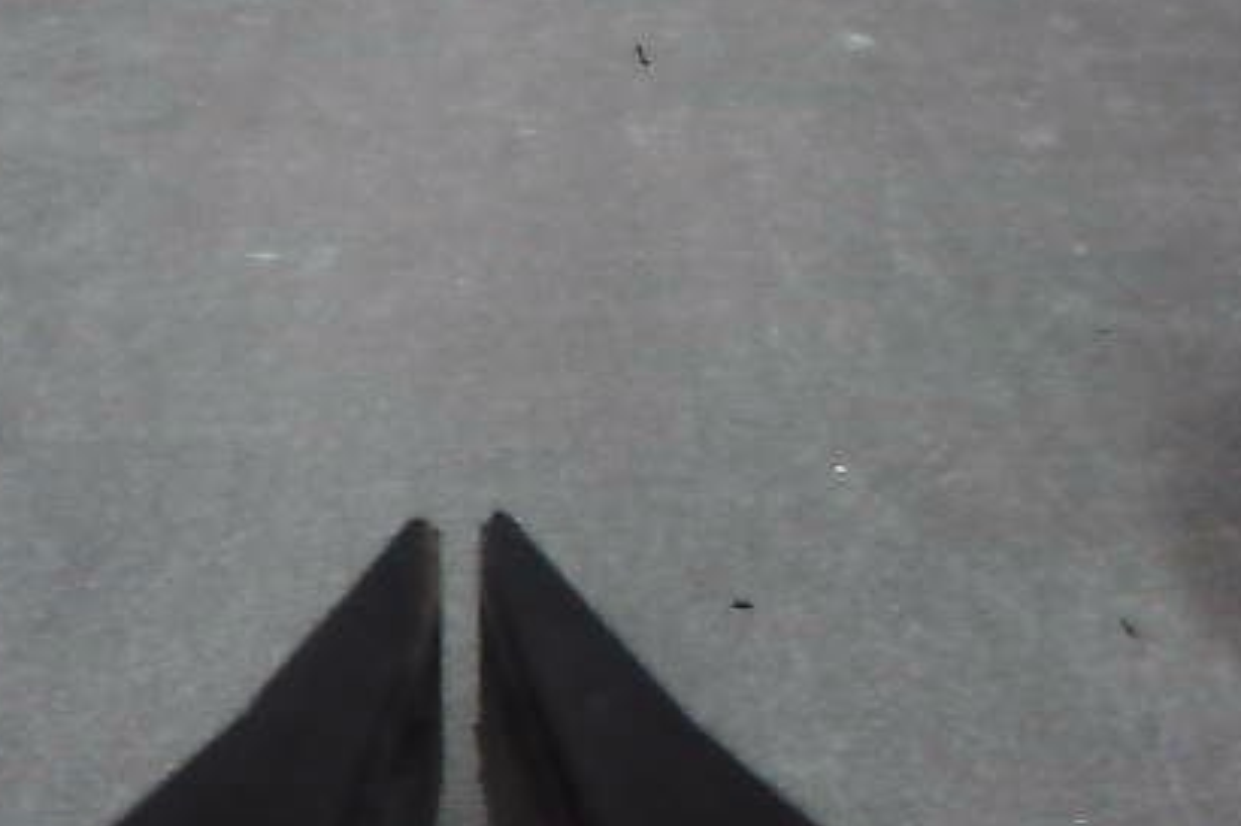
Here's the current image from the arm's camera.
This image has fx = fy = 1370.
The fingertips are 11.7 cm off the tabletop.
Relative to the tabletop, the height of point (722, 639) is 0.0 cm.
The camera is 21.0 cm above the tabletop.
